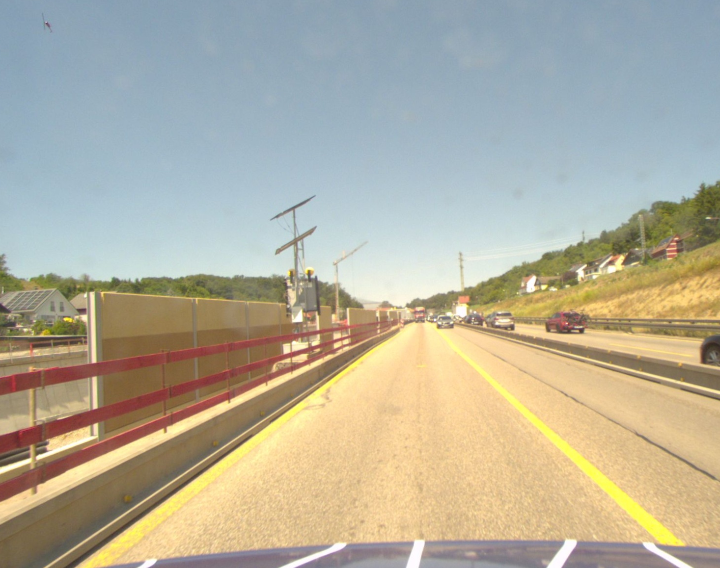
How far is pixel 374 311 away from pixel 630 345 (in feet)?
197

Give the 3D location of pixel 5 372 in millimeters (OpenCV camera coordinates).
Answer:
(-24923, 6469, 35465)

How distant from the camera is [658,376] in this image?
8.03 m

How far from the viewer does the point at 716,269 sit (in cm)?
2968

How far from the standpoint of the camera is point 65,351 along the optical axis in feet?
155

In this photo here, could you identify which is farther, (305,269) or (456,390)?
(305,269)

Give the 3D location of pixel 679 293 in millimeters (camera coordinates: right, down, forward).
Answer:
(23993, 639, 30488)

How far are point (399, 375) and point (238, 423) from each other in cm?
677

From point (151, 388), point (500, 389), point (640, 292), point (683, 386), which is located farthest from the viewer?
point (640, 292)

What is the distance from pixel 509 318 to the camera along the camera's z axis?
112 feet

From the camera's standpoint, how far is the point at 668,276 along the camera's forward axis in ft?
117

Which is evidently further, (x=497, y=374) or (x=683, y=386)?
(x=497, y=374)

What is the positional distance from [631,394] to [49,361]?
4355cm

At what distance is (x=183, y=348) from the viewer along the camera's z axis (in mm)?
16690

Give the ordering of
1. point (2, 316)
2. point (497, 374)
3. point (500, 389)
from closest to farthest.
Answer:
point (500, 389) < point (497, 374) < point (2, 316)

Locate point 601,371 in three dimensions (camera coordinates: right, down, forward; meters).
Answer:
(6.31, 2.26, 10.75)

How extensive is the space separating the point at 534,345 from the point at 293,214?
35.9 ft

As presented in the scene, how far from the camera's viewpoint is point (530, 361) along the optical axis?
13772 mm

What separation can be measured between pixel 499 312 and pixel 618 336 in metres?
12.1

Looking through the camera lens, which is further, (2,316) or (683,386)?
(2,316)

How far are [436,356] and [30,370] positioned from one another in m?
34.7

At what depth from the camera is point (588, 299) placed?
1920 inches

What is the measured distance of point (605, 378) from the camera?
960 cm
